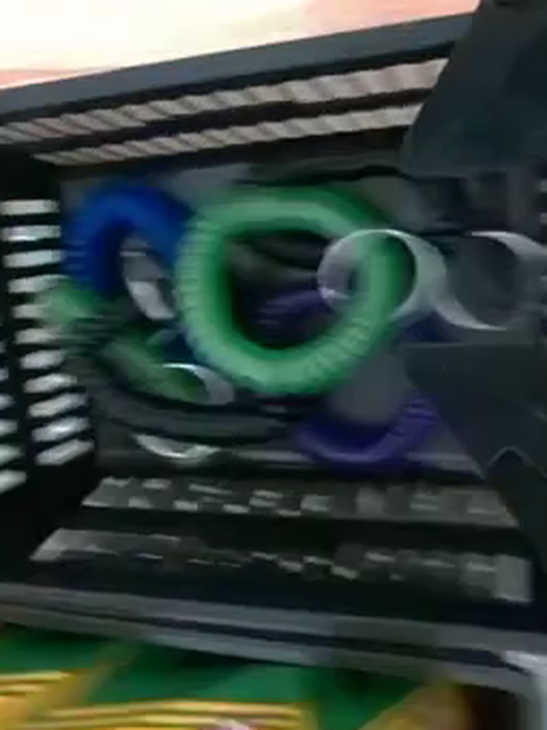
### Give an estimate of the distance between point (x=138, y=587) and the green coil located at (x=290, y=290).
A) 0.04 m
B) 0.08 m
B)

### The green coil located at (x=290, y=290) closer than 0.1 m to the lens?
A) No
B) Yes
A)

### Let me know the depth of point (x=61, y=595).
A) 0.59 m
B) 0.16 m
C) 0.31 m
B)

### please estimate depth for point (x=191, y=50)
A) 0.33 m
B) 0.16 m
A)

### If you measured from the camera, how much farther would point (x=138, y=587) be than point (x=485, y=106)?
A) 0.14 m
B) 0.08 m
B)

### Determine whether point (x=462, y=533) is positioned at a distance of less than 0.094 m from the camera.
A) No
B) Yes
A)

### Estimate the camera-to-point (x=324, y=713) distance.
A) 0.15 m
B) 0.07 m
A)

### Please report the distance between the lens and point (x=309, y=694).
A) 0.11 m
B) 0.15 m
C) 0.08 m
B)

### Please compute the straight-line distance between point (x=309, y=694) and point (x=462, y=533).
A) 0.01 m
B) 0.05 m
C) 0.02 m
B)

